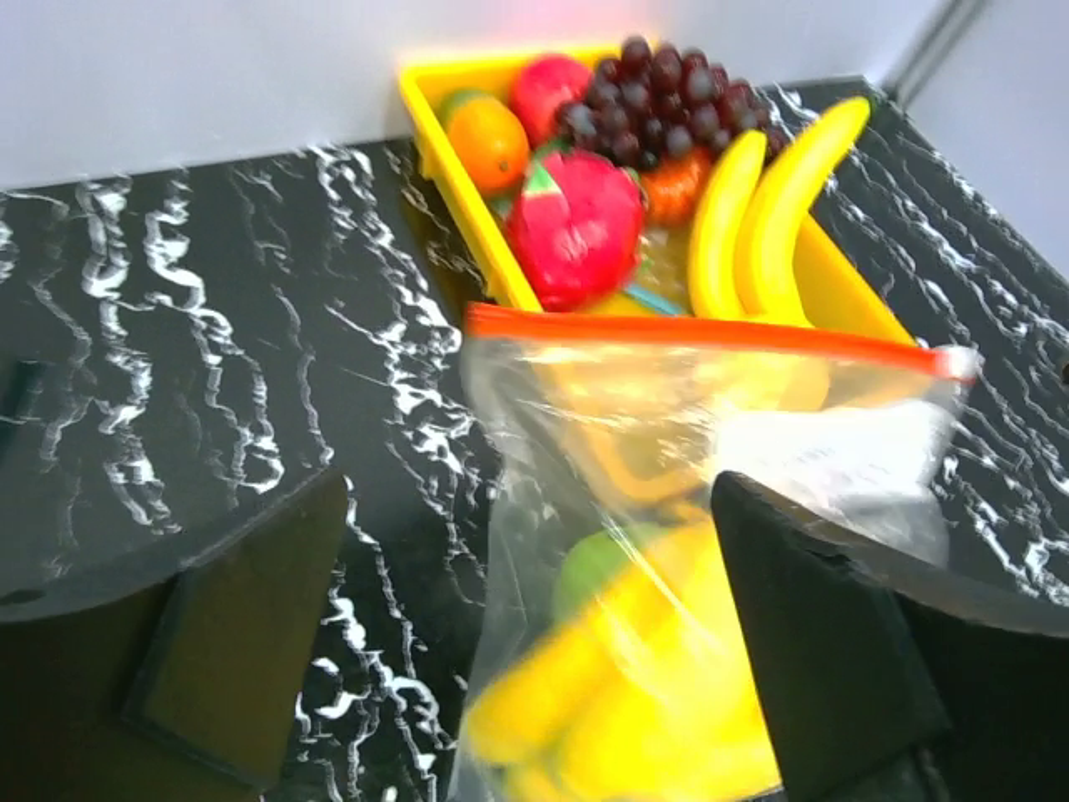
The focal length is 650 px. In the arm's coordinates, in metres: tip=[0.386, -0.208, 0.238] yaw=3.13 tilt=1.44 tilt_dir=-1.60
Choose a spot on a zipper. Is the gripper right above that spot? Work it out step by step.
Zipper: at (577, 326)
Spot straight below the gripper: (453, 677)
Gap right in the image ≈ 0.035 m
Gap up in the image ≈ 0.124 m
Image right, in the arm's axes = (cos(yaw), sin(yaw)) = (cos(3.13), sin(3.13)) = (-1.000, 0.012)
Image up, in the arm's axes = (-sin(yaw), cos(yaw)) = (-0.012, -1.000)
Move = gap right · image right + gap up · image up = 0.035 · (-1.000, 0.012) + 0.124 · (-0.012, -1.000) = (-0.036, -0.124) m
Goal = tip + move = (0.386, -0.208) + (-0.036, -0.124) = (0.350, -0.332) m
Length of the move = √((-0.036)² + (-0.124)²) = 0.129 m
Lined up (within 0.02 m)? 0.129 ≥ 0.02, so no
